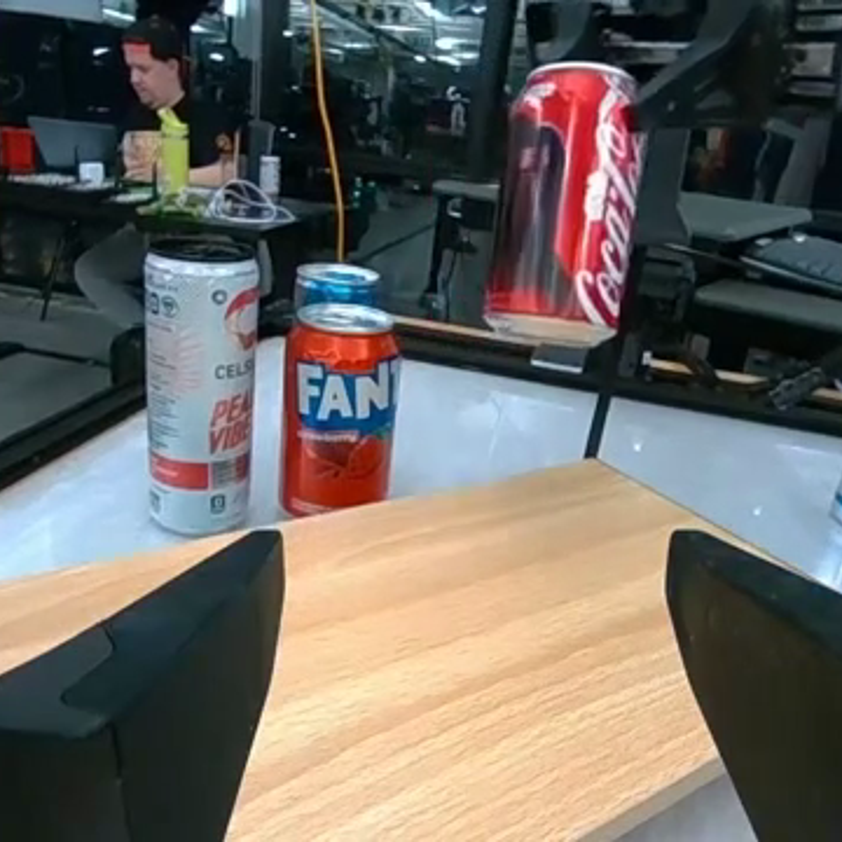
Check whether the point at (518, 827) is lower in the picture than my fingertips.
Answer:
Yes.
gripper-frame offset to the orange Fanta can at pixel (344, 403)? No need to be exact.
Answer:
It's 4 centimetres to the left, 7 centimetres down and 29 centimetres forward in the gripper's frame.
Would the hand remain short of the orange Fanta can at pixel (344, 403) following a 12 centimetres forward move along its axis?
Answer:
Yes.
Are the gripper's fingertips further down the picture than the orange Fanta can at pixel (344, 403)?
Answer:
Yes.
